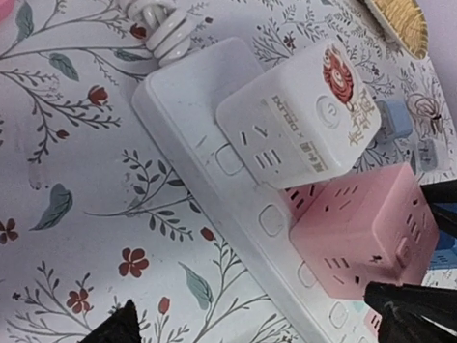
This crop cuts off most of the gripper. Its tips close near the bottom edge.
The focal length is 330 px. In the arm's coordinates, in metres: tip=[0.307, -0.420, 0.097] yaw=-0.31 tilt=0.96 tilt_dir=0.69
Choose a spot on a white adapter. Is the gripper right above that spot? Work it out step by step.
White adapter: pixel (301, 123)
Where the gripper would land: (158, 298)
Gap right in the image ≈ 0.026 m
Gap up in the image ≈ 0.077 m
Image right, in the arm's axes = (cos(yaw), sin(yaw)) = (cos(-0.31), sin(-0.31)) = (0.952, -0.305)
Image up, in the arm's axes = (-sin(yaw), cos(yaw)) = (0.305, 0.952)
Move = gap right × image right + gap up × image up = 0.026 × (0.952, -0.305) + 0.077 × (0.305, 0.952) = (0.048, 0.065) m
New position = tip + move = (0.307, -0.420) + (0.048, 0.065) = (0.355, -0.355) m
Distance to move = √(0.048² + 0.065²) = 0.081 m
Lined up (within 0.02 m)? 0.081 ≥ 0.02, so no
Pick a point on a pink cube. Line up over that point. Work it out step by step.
Pink cube: pixel (368, 229)
Where the gripper would land: (158, 298)
Gap right in the image ≈ 0.067 m
Gap up in the image ≈ 0.035 m
Image right, in the arm's axes = (cos(yaw), sin(yaw)) = (cos(-0.31), sin(-0.31)) = (0.952, -0.305)
Image up, in the arm's axes = (-sin(yaw), cos(yaw)) = (0.305, 0.952)
Move = gap right × image right + gap up × image up = 0.067 × (0.952, -0.305) + 0.035 × (0.305, 0.952) = (0.074, 0.013) m
New position = tip + move = (0.307, -0.420) + (0.074, 0.013) = (0.381, -0.407) m
Distance to move = √(0.074² + 0.013²) = 0.075 m
Lined up to begin with (within 0.02 m)? 0.075 ≥ 0.02, so no
